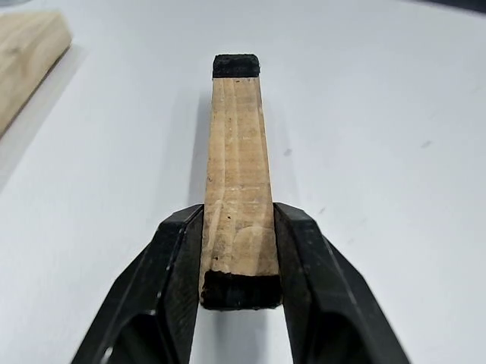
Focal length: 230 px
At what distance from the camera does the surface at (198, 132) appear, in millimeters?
roughly 162 millimeters
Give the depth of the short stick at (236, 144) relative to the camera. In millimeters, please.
roughly 119 millimeters
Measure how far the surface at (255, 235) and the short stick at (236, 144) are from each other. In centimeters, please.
roughly 5.1 centimeters
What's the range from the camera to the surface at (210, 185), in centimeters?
roughly 10.6 centimeters
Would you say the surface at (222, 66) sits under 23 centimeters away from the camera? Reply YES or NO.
YES
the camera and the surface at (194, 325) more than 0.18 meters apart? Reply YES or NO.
NO
